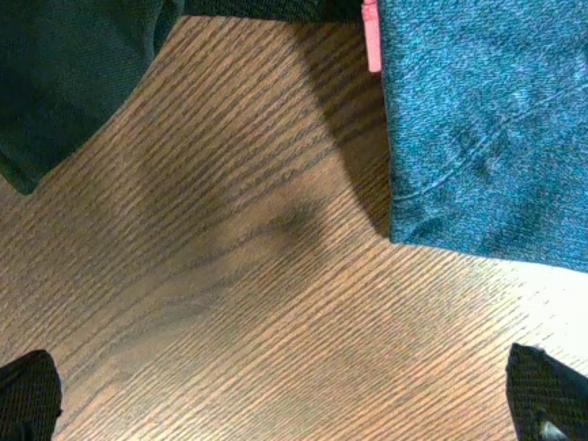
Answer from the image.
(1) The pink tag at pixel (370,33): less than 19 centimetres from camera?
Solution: Yes
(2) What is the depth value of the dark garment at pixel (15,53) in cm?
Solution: 14 centimetres
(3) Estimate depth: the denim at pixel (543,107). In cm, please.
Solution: 13 centimetres
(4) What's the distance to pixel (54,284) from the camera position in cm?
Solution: 16 centimetres
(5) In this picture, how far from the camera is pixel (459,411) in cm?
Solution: 17 centimetres
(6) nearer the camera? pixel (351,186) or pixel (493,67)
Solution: Pixel (493,67)
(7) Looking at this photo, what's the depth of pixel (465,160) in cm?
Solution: 13 centimetres
